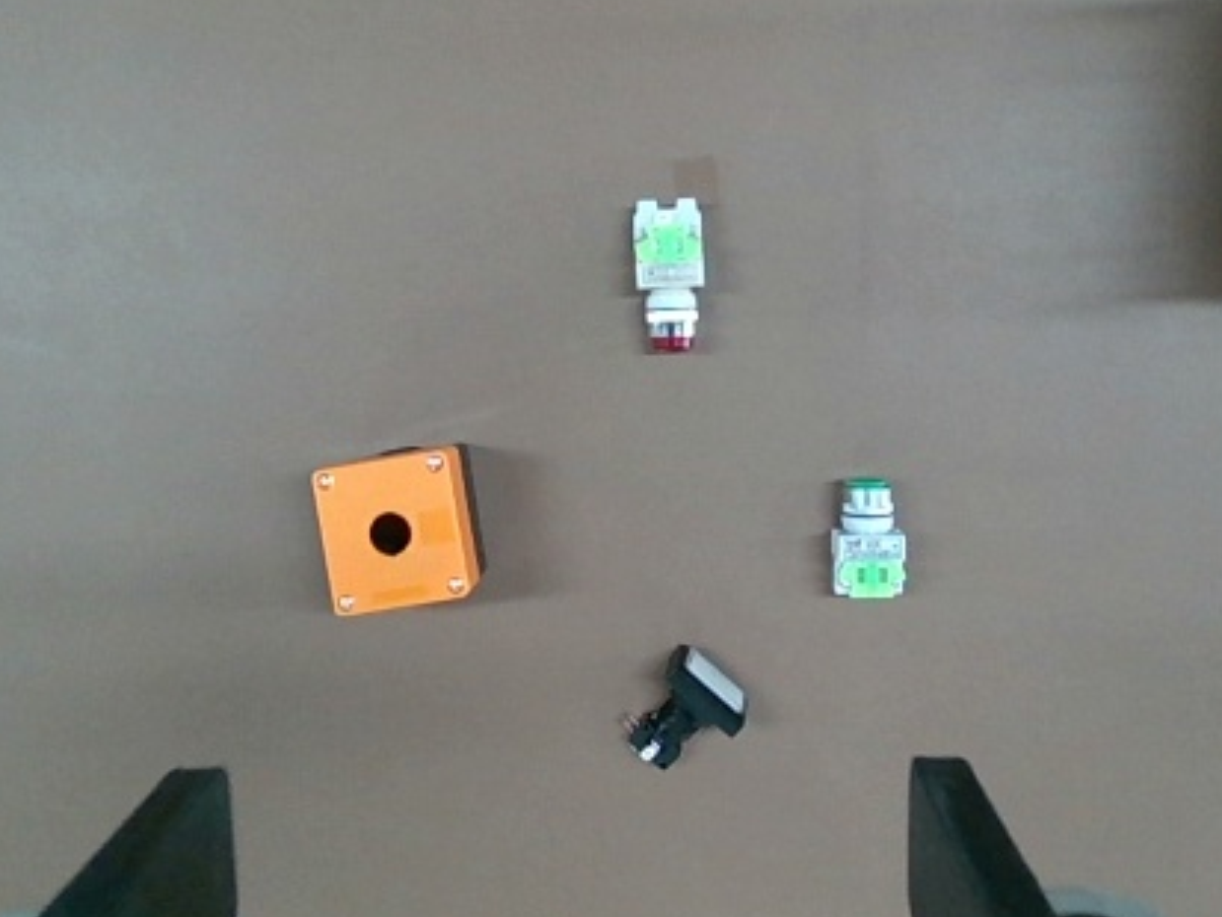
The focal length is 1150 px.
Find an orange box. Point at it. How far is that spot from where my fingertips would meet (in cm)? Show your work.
Where the fingertips would meet: pixel (579, 789), depth ≈ 16.4 cm
Orange box: pixel (400, 542), depth ≈ 59.4 cm
Forward = object depth − fingertip depth = 59.4 − 16.4 = 43.0 cm
Right of the fingertips ≈ -11.9 cm
Down from the fingertips ≈ 3.5 cm
Distance = √(forward² + right² + down²) = √(43.0² + (-11.9)² + 3.5²) = 44.8 cm
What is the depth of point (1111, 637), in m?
0.649
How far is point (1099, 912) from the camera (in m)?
0.109
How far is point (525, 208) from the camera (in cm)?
64.9
